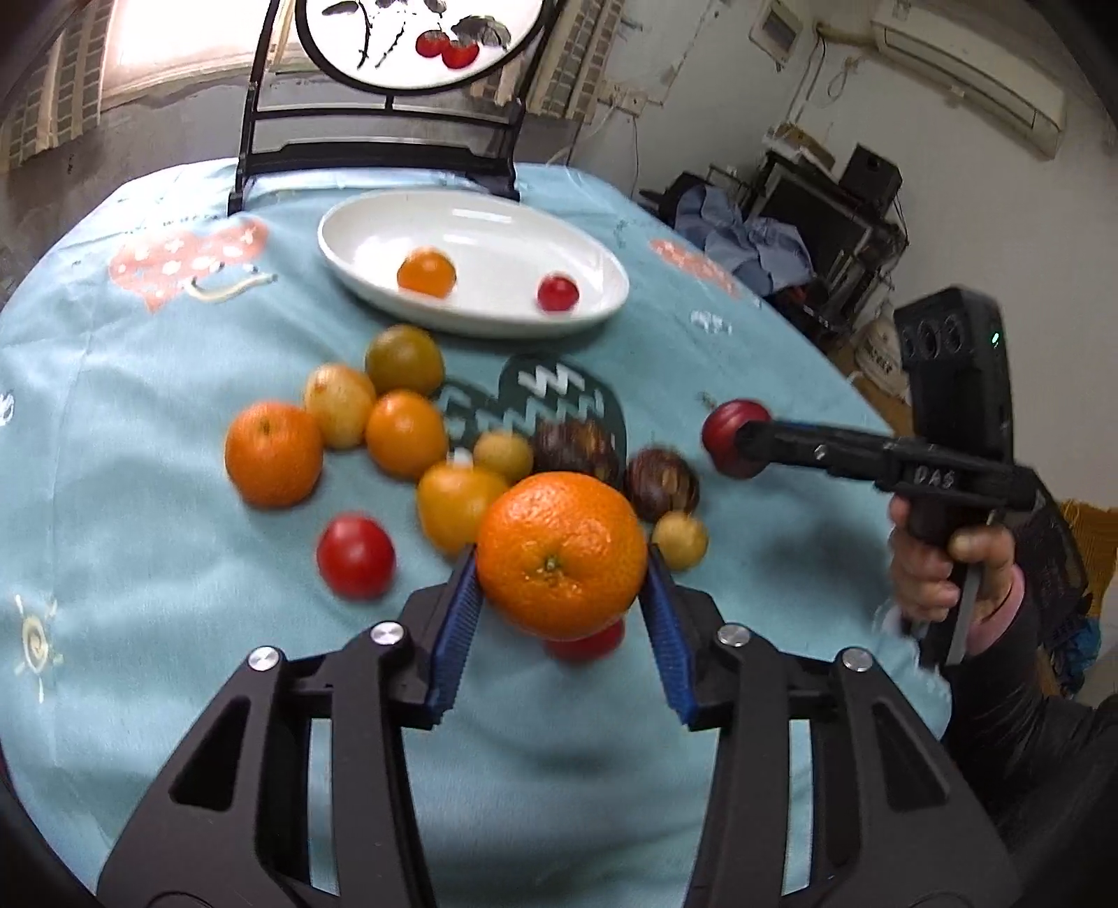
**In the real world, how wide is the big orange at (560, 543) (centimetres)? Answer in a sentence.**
In reality, the big orange at (560, 543) is 4.2 centimetres wide.

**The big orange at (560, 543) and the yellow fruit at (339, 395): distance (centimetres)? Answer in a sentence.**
A straight line from the big orange at (560, 543) to the yellow fruit at (339, 395) would be 12.6 centimetres long.

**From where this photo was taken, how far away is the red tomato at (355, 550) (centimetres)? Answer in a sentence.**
The red tomato at (355, 550) sits 13.1 centimetres from the camera.

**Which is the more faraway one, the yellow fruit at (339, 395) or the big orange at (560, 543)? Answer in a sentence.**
In terms of distance to the camera, between the yellow fruit at (339, 395) and the big orange at (560, 543) the larger belongs to the yellow fruit.

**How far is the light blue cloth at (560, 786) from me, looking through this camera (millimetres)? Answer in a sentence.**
The light blue cloth at (560, 786) appears at a camera distance of 114 millimetres.

